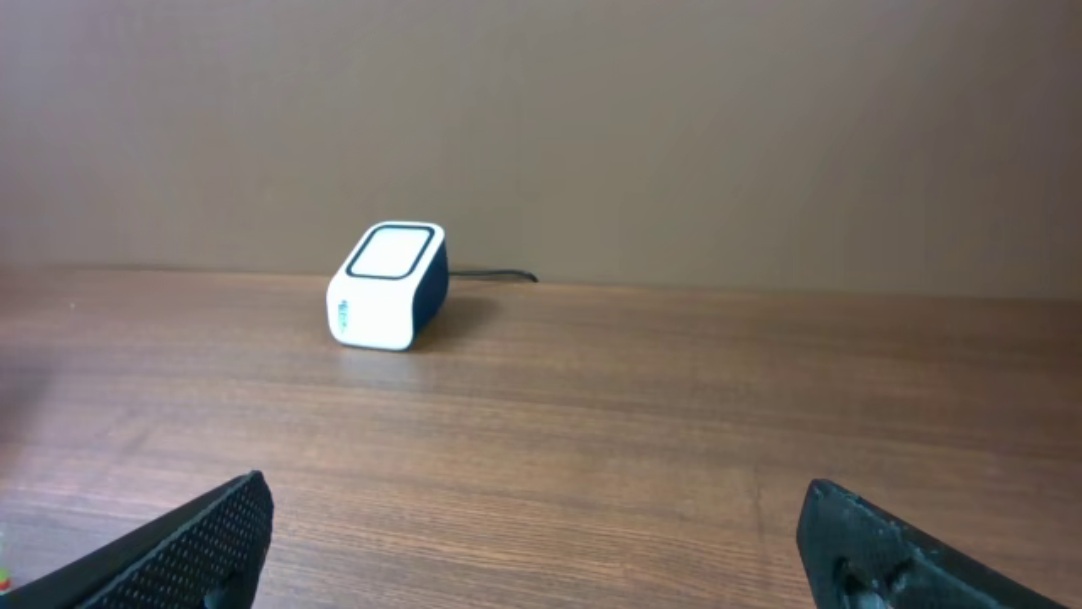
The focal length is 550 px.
Can you estimate how wide the white barcode scanner actually is? (in cm) 11.1 centimeters
